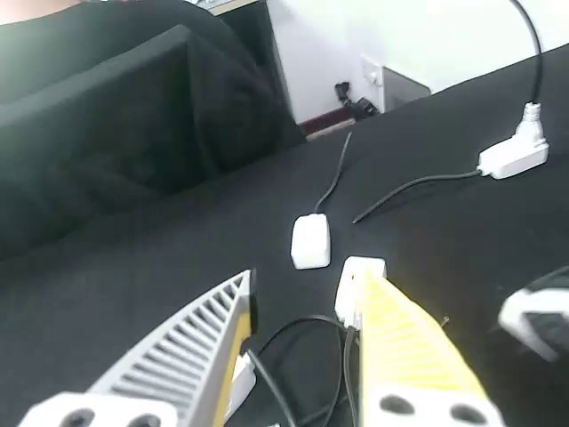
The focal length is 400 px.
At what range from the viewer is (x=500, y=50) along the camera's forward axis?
933 mm

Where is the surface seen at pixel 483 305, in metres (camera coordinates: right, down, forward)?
(0.141, 0.066, 0.276)

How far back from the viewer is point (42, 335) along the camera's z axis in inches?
14.54

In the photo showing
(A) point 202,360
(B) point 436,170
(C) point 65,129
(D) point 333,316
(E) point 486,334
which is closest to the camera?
(A) point 202,360

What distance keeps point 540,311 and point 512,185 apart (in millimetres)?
244

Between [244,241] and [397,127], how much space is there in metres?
0.215

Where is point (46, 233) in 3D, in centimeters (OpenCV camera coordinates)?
(-27.3, 3.0, 48.6)

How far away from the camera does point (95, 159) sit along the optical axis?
463 millimetres

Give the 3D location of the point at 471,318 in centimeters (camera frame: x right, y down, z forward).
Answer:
(13.2, 7.3, 27.2)

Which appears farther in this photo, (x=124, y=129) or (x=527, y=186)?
(x=124, y=129)

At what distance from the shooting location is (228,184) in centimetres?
46.4

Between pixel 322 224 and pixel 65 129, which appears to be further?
pixel 65 129

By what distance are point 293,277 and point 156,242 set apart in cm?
16.5

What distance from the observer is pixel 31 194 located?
0.464 metres

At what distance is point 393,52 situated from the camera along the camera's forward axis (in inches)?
54.21

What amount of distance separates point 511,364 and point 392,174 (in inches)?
7.80

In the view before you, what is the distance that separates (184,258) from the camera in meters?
0.394

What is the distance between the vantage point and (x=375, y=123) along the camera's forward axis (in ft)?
1.538

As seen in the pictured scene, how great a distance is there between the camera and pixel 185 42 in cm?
43.2

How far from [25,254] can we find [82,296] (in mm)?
134

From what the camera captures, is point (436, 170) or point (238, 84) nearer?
point (436, 170)

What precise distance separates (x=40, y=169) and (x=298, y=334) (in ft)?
1.137

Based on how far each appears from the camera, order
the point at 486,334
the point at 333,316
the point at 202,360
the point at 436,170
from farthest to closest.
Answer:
the point at 436,170 > the point at 333,316 > the point at 486,334 > the point at 202,360
